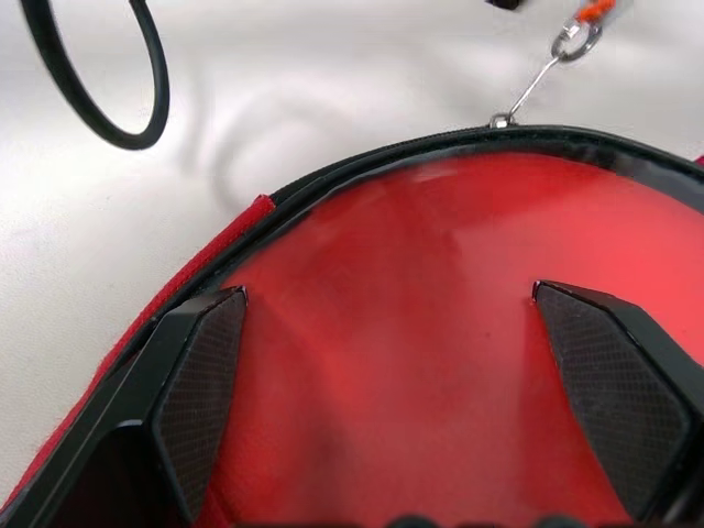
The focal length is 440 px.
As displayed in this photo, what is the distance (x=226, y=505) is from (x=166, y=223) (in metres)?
0.105

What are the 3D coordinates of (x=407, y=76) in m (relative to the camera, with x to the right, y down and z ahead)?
(0.028, -0.084, 0.194)

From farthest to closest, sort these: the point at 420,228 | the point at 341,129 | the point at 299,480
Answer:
the point at 341,129 → the point at 420,228 → the point at 299,480

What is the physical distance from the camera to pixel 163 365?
6.5 centimetres

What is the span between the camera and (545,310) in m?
0.098

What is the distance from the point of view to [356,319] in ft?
0.337

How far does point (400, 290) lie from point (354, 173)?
35 millimetres

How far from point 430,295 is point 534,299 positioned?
0.081ft

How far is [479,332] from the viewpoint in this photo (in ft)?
0.333

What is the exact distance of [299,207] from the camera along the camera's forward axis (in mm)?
113

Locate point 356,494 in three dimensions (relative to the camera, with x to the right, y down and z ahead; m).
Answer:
(0.002, 0.044, 0.083)

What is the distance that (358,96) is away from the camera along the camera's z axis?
0.189 m

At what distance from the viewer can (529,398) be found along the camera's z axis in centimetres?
9.2

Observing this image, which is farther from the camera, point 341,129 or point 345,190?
point 341,129

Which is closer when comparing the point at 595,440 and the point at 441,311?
the point at 595,440

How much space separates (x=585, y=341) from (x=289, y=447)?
0.198 feet

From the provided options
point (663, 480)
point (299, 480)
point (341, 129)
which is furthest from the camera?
point (341, 129)

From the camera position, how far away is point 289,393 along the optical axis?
93mm

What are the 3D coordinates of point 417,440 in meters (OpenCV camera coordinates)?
(0.015, 0.036, 0.089)

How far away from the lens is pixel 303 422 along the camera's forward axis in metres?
0.090

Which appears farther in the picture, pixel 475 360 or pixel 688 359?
pixel 475 360

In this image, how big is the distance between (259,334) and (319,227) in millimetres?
31

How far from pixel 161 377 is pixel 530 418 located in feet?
0.237
